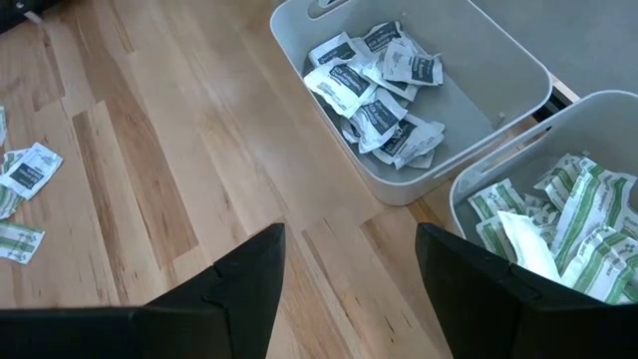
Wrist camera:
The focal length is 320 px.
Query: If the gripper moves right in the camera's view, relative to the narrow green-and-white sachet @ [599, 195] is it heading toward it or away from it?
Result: toward it
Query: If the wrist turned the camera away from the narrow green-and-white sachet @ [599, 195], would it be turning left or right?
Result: left
